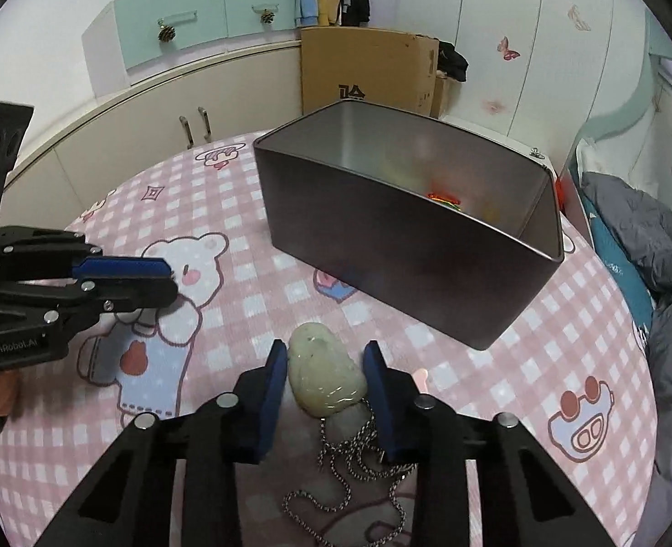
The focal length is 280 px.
**Give the 3D distance separating the spot at (269, 162) and the spot at (466, 67).
a: 0.98 meters
b: 1.47 meters
c: 2.21 meters**
b

**Give the 3D distance separating the spot at (305, 190) and the spot at (460, 57).
a: 0.75 meters
b: 2.53 meters
c: 1.38 meters**
c

**Give the 3D distance separating the spot at (298, 369) and the spot at (446, 282).
a: 0.07 meters
b: 0.15 meters**
a

